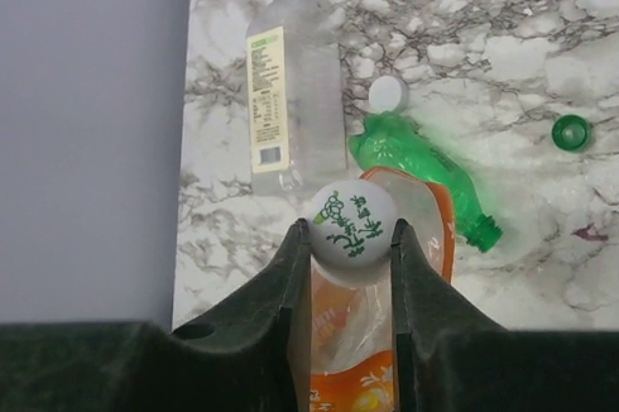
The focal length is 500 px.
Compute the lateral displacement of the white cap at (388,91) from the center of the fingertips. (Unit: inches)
right 0.7
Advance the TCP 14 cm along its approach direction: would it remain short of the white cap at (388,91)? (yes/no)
yes
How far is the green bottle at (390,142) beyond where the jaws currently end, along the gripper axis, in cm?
22.6
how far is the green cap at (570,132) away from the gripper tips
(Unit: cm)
30.8
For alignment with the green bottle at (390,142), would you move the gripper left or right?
right
